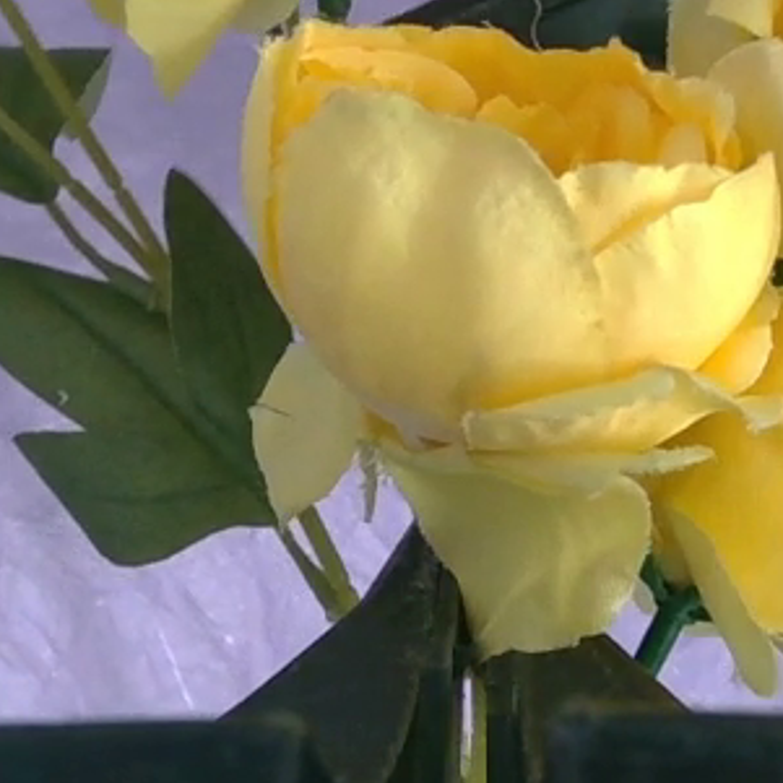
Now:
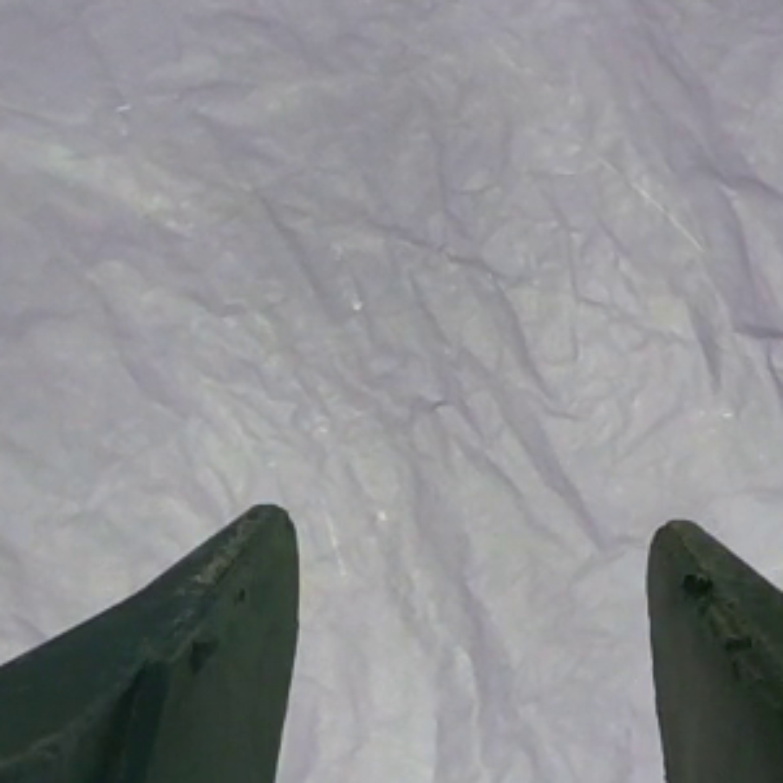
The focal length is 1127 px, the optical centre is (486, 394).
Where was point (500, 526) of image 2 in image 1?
hidden
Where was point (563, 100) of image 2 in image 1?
hidden
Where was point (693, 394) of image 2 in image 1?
hidden
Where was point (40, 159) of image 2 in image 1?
out of view
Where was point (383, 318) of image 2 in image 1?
hidden
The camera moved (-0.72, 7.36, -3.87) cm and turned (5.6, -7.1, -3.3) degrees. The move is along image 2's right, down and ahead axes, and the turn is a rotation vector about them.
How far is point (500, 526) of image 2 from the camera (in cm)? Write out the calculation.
Same point in image 1: hidden, so can't triangulate
Depth ≈ 44.7 cm
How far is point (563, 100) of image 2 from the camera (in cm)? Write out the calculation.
Same point in image 1: hidden, so can't triangulate
Depth ≈ 46.8 cm
